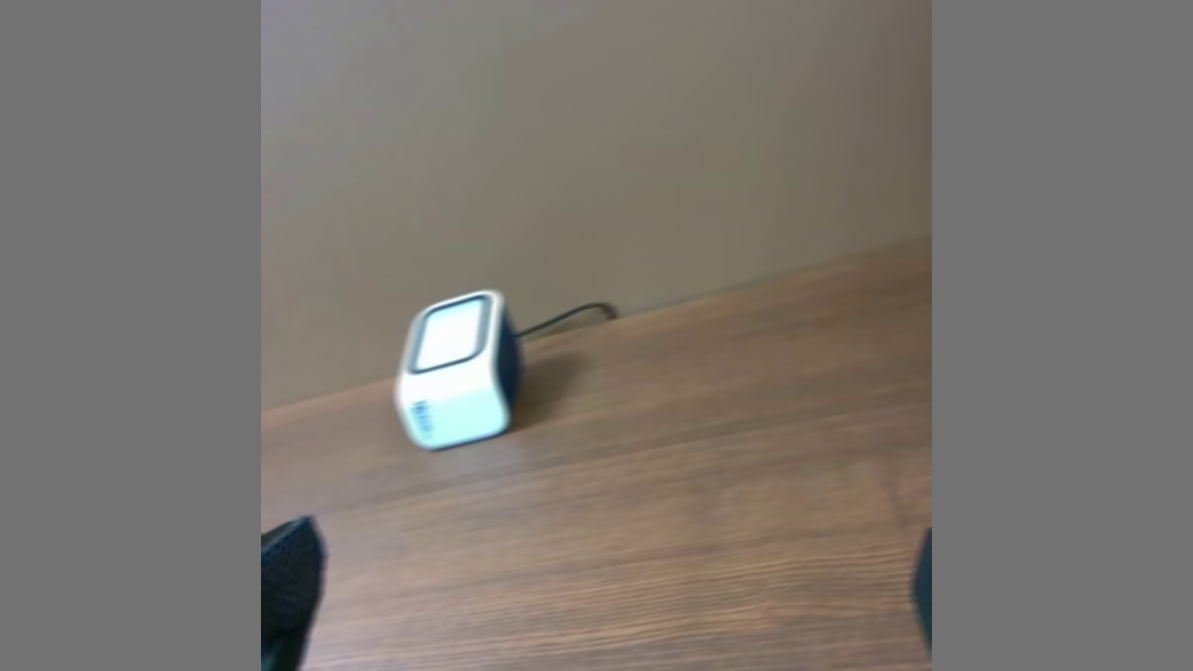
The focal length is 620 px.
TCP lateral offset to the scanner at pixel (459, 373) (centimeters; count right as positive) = -13
